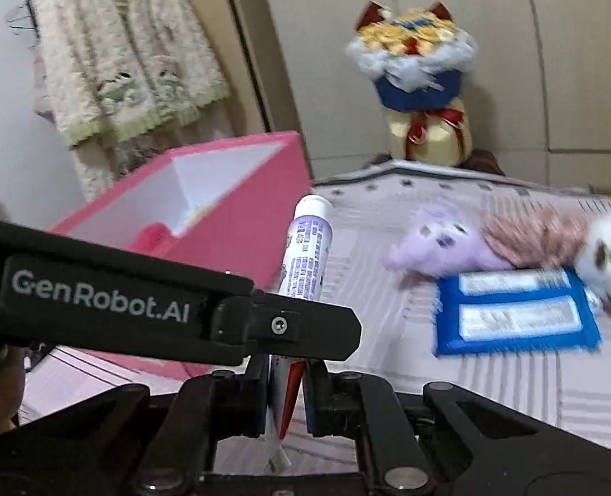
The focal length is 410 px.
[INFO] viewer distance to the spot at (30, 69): 1.29 m.
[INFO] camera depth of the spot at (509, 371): 0.25 m.
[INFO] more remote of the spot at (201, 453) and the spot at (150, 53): The spot at (150, 53).
